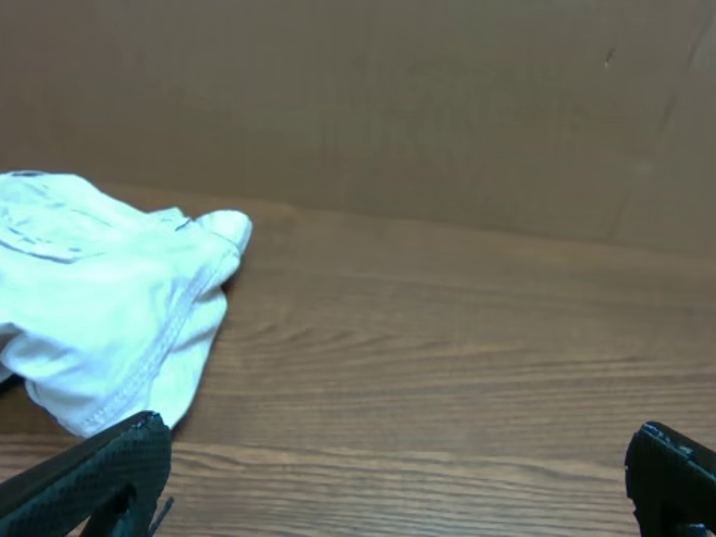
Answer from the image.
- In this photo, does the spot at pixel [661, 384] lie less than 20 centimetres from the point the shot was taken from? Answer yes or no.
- no
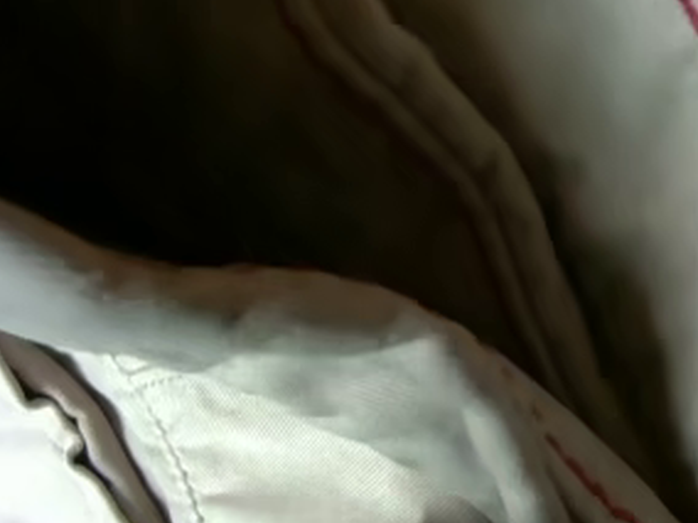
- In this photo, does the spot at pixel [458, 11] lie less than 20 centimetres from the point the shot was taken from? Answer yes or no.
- yes
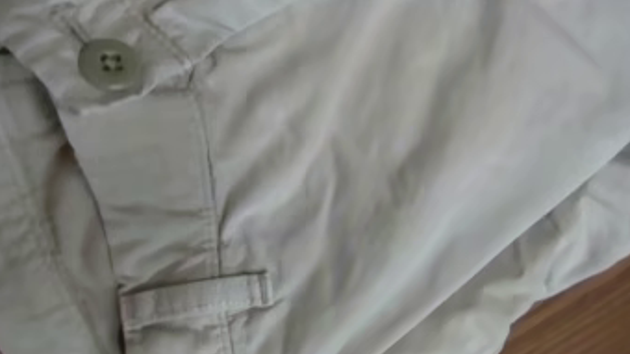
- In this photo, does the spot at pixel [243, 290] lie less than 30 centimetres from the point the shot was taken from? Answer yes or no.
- yes
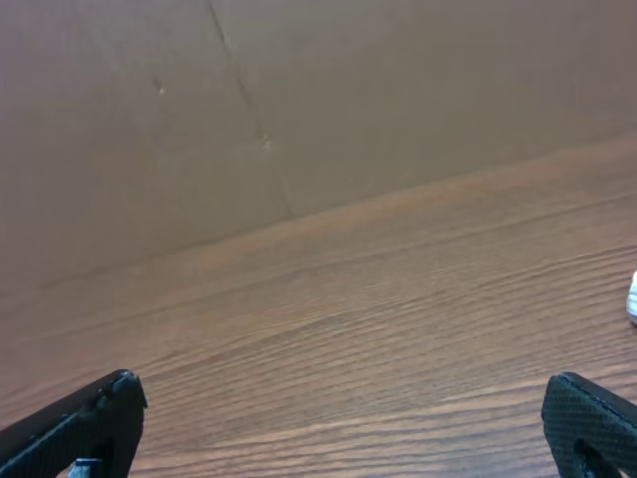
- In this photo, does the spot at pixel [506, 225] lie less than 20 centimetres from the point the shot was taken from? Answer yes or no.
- no
